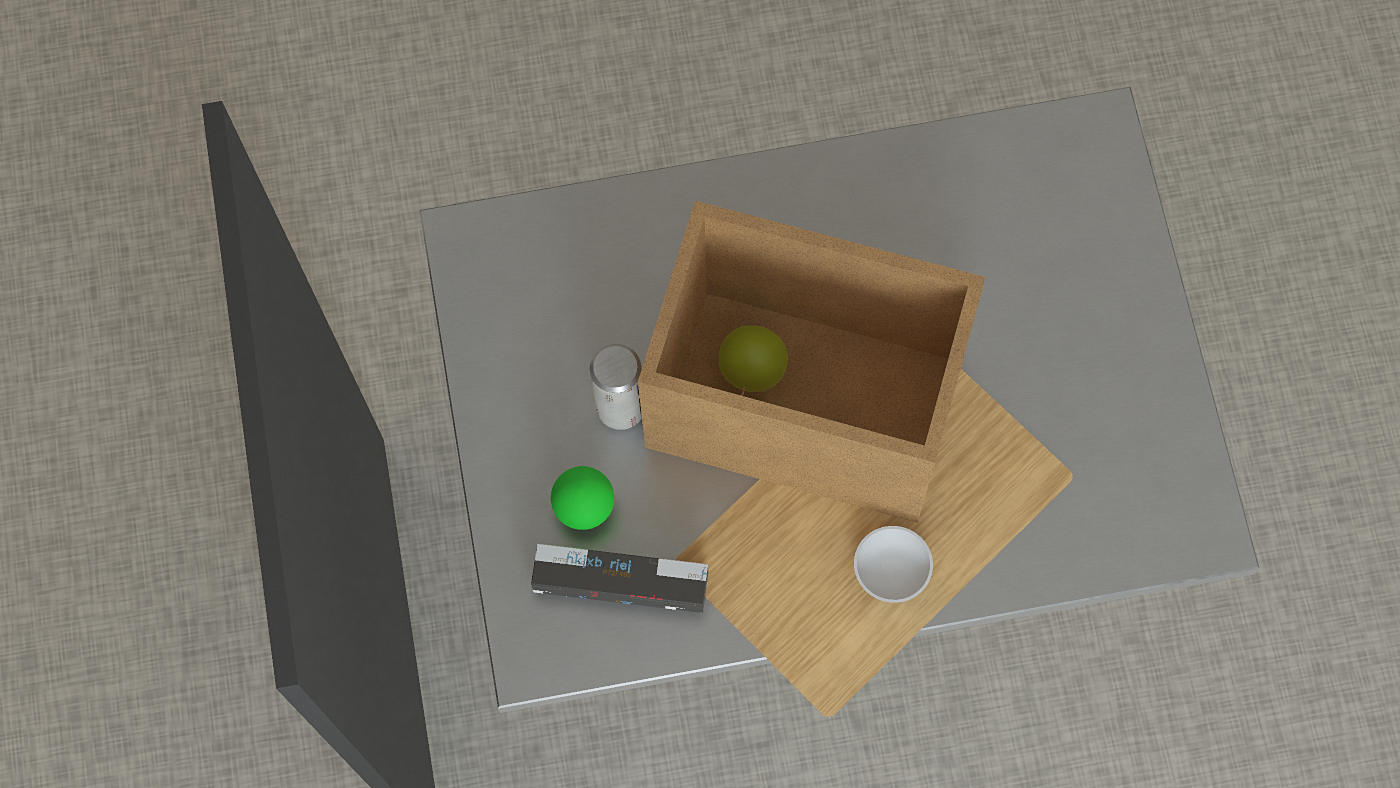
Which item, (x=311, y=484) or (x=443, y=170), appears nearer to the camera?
(x=311, y=484)

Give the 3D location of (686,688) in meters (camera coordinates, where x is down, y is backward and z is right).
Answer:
(0.408, -3.204, -0.019)

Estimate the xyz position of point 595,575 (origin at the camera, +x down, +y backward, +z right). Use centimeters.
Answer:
(18.8, -239.2, -10.8)

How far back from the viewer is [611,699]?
320.1 cm

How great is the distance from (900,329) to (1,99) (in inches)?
66.33

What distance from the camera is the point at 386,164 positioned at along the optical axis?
345.9 cm

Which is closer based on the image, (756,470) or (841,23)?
(756,470)

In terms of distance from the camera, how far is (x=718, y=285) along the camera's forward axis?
2492 mm

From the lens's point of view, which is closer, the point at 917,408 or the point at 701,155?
the point at 917,408

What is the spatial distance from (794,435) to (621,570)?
0.250m

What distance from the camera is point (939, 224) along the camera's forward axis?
255.3 centimetres

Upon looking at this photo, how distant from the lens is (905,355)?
2501 mm

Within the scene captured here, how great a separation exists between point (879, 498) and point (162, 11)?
1.675 metres

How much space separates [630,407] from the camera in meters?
2.415

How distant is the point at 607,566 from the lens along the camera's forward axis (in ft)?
7.856

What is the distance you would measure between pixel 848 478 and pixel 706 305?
280 millimetres

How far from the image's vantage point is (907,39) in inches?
138.36

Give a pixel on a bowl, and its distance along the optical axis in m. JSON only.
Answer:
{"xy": [893, 564], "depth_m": 2.427}

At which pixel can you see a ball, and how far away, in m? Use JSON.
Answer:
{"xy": [582, 497], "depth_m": 2.391}
